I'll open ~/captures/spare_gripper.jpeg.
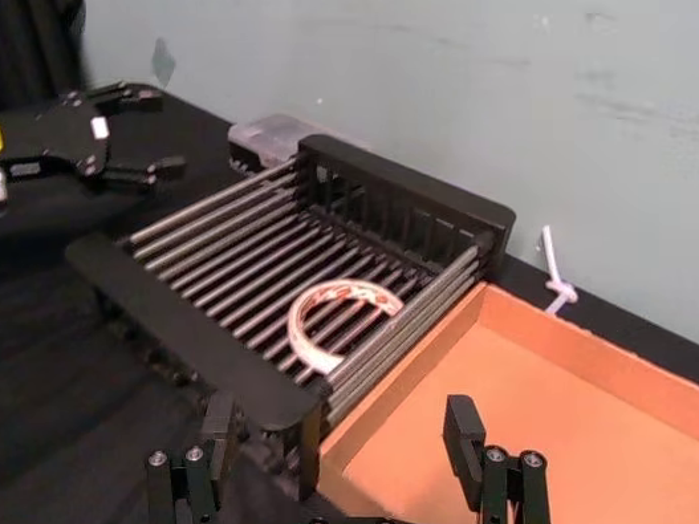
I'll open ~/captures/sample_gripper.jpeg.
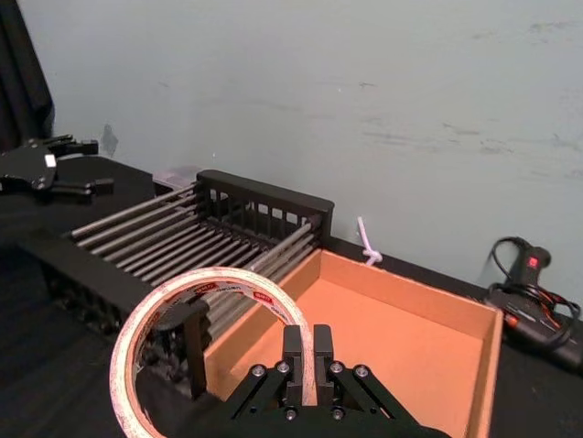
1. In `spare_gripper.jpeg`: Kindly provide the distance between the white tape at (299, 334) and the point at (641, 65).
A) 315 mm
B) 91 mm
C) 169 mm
A)
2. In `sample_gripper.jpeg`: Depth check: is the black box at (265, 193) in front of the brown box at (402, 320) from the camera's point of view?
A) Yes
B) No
B)
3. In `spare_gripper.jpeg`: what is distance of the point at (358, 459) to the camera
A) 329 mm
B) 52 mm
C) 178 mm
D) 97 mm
A)
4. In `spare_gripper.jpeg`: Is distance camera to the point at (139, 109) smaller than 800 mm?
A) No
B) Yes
B)
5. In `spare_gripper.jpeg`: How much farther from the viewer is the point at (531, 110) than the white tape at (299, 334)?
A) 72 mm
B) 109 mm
A)
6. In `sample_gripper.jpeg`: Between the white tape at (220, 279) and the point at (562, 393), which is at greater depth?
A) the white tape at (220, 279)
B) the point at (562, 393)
B)
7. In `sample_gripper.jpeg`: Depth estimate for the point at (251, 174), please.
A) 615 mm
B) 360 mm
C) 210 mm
A)
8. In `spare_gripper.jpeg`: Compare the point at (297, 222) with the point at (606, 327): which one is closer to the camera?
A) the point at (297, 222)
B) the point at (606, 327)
B)
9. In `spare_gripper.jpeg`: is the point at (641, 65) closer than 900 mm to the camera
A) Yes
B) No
A)
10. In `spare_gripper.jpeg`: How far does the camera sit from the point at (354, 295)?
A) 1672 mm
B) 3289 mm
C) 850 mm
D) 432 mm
D)
